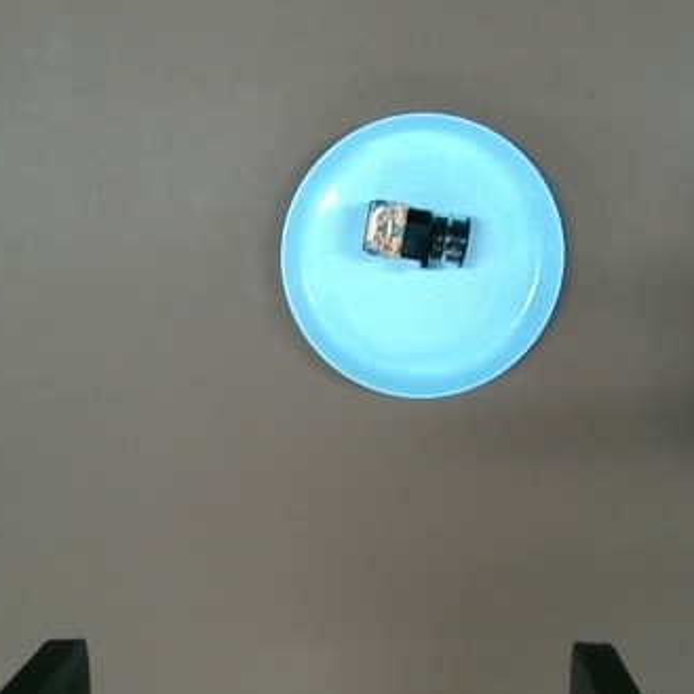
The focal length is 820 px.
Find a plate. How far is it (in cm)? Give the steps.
Location: (429, 338)
Endpoints: (421, 112), (421, 397)
Size in pixels = 397 - 112 = 285 px
True size ~ 18.7 cm
Distance = focal length * true size / size in pixels = 820 * 18.7 / 285 = 53.8 cm
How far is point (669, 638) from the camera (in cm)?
60.9
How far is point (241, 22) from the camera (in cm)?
52.7
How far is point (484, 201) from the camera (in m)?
0.540
